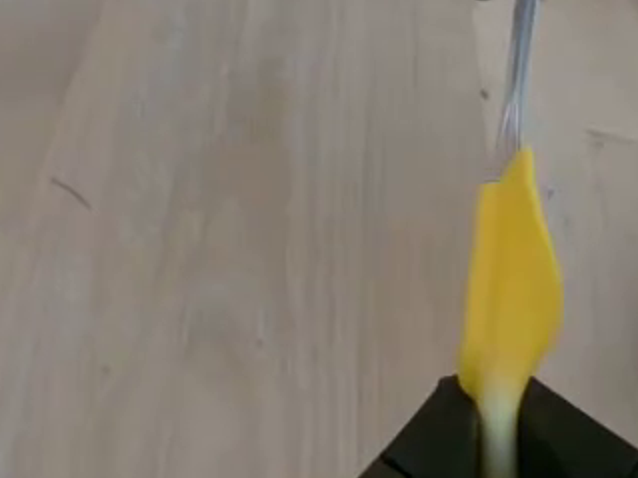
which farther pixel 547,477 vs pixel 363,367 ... pixel 363,367
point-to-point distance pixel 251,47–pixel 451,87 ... 8 centimetres
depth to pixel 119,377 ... 17 centimetres
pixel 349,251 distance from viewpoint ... 20 centimetres
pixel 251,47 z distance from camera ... 24 centimetres
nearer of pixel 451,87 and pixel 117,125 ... pixel 117,125
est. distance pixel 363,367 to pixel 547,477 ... 11 centimetres
